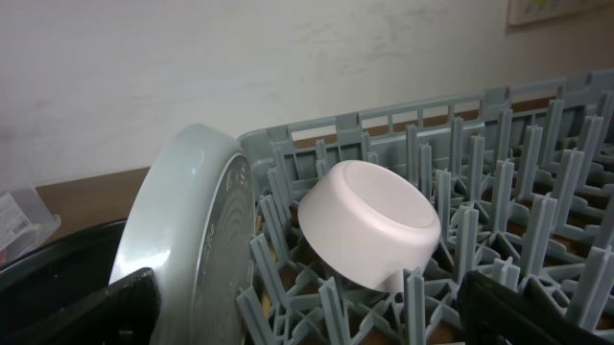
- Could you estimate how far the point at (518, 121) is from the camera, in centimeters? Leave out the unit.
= 40.4
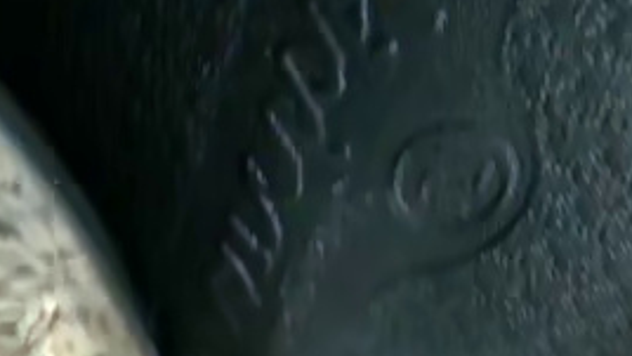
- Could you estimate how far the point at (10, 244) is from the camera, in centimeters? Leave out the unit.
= 8.9
